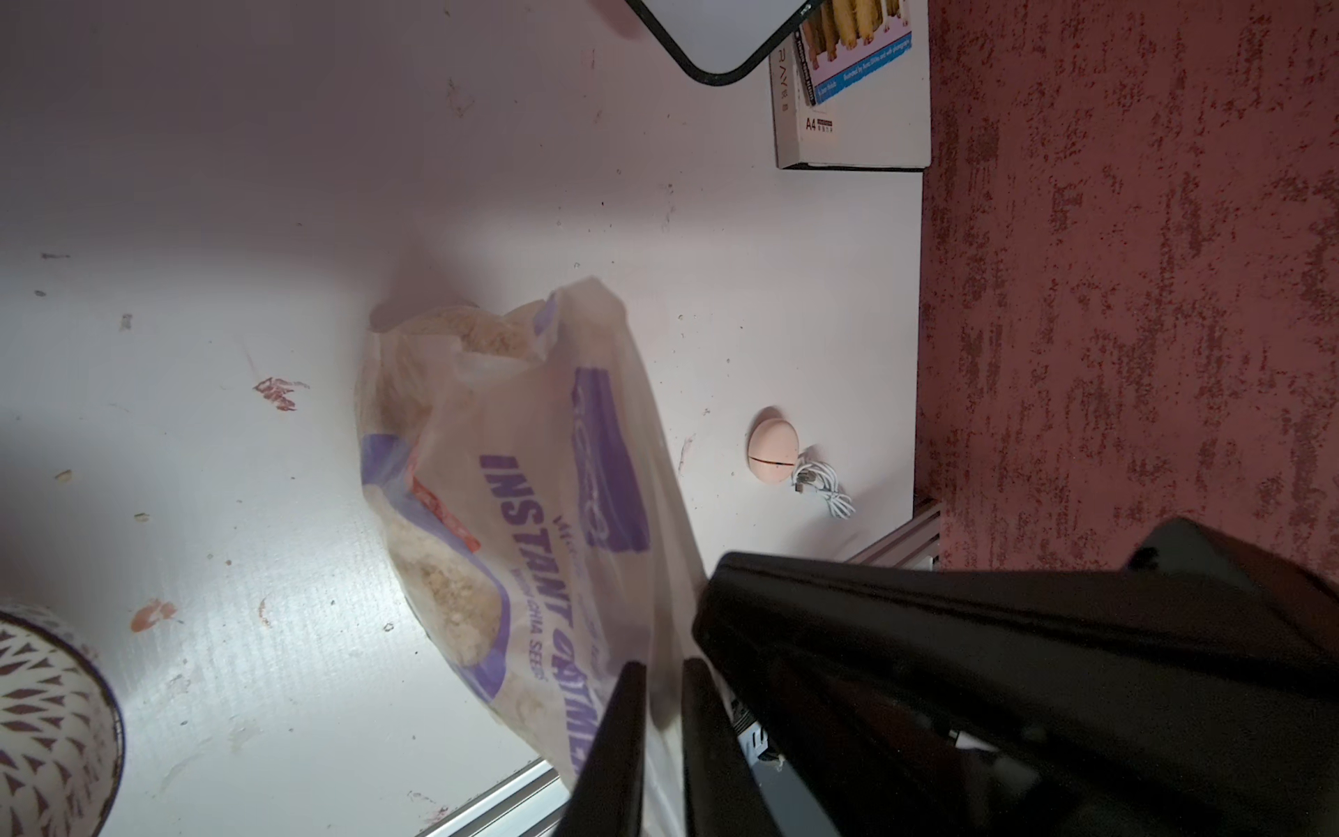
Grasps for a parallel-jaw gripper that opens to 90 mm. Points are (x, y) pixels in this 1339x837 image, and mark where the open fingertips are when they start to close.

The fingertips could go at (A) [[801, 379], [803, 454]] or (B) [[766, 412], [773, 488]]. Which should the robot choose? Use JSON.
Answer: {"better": "B", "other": "misses"}

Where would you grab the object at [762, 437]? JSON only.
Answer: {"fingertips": [[764, 409], [779, 488]]}

